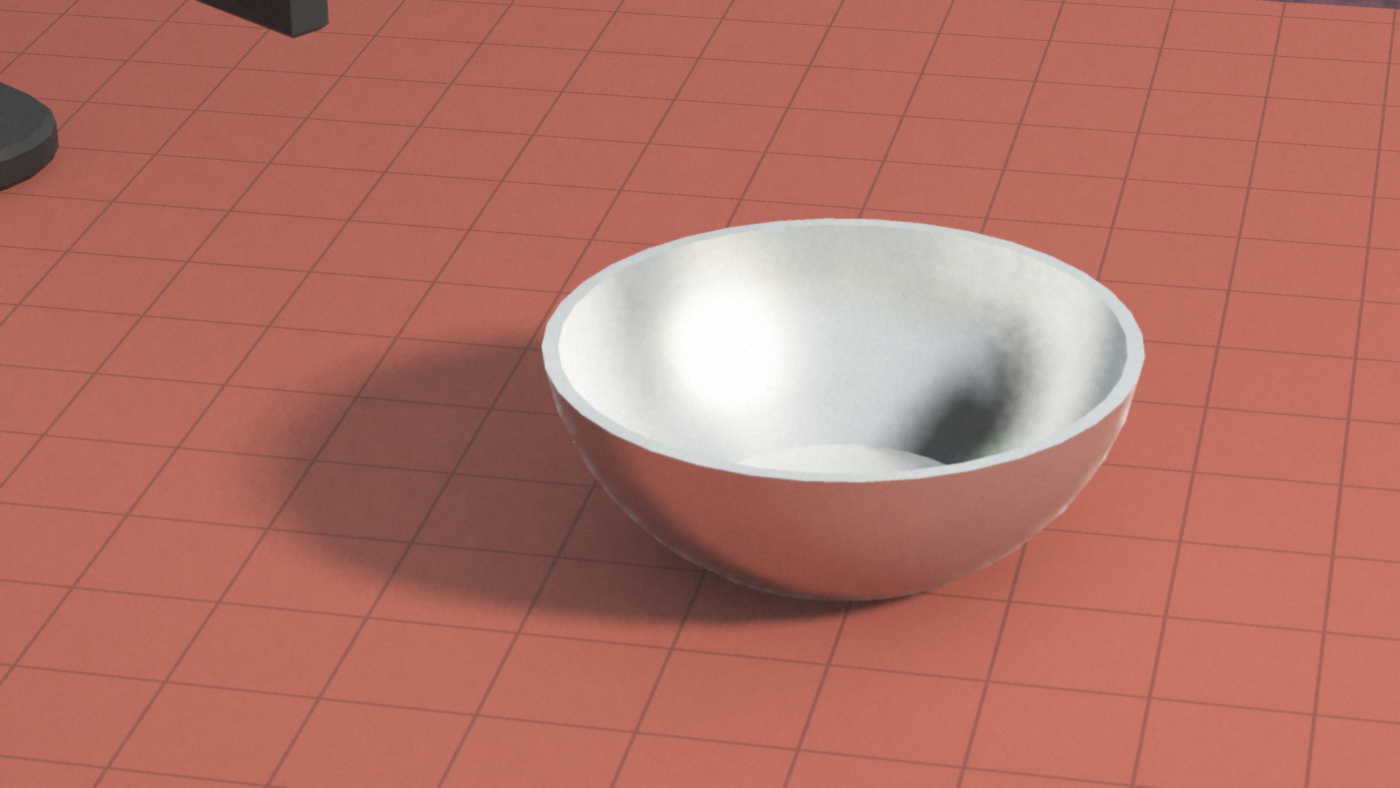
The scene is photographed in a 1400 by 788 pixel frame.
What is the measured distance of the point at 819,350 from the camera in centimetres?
68.0

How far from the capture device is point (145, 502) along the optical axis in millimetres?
665

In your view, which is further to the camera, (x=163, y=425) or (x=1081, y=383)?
(x=163, y=425)

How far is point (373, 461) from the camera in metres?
0.679

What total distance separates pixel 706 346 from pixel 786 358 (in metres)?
0.016

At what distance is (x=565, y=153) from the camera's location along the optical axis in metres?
0.815

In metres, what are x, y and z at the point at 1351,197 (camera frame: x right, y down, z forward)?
(0.146, -0.044, 0.788)

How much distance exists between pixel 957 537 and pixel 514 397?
13.5 cm

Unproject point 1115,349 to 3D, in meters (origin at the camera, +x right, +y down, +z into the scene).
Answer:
(0.075, -0.008, 0.638)

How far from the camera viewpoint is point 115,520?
65.9 centimetres

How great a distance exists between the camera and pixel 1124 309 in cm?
64.3

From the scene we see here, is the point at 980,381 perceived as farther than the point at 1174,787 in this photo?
Yes

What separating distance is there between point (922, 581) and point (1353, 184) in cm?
22.8

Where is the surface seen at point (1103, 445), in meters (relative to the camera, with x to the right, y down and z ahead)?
(0.070, 0.009, 0.611)

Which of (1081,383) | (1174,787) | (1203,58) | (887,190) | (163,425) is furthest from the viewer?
(1203,58)

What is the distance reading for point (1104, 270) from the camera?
75.4cm

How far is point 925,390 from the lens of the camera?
2.214 feet

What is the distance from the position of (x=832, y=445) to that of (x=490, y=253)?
12.3 centimetres

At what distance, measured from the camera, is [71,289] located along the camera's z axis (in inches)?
29.58

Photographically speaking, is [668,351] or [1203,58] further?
[1203,58]

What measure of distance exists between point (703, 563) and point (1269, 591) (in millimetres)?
103

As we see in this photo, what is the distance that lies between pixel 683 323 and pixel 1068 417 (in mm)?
77

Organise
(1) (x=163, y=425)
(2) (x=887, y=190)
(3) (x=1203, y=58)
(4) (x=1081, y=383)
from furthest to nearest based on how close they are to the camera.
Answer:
(3) (x=1203, y=58), (2) (x=887, y=190), (1) (x=163, y=425), (4) (x=1081, y=383)
